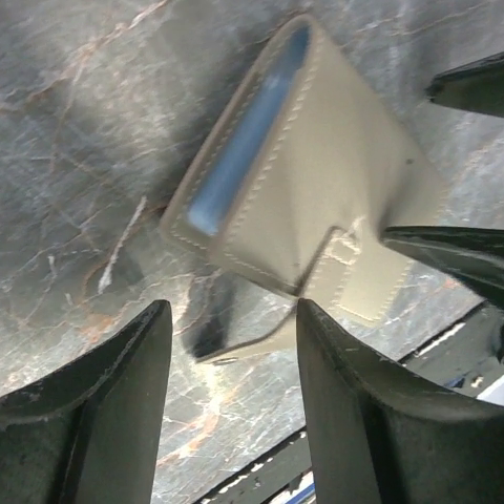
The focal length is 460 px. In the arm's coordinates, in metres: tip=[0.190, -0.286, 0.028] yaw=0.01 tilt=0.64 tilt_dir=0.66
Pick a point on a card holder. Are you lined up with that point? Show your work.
Card holder: at (313, 173)
Going straight down, the gripper lands at: (201, 279)
Offset right in the image ~ 0.026 m
Offset up in the image ~ 0.043 m
Image right, in the arm's axes = (cos(yaw), sin(yaw)) = (cos(0.01), sin(0.01)) = (1.000, 0.010)
Image up, in the arm's axes = (-sin(yaw), cos(yaw)) = (-0.010, 1.000)
Move = offset right * image right + offset up * image up = 0.026 * (1.000, 0.010) + 0.043 * (-0.010, 1.000) = (0.026, 0.043) m
Target = tip + move = (0.190, -0.286) + (0.026, 0.043) = (0.216, -0.243) m
Distance to move = sqrt(0.026**2 + 0.043**2) = 0.050 m
Lined up (within 0.02 m)? 0.050 >= 0.02, so no
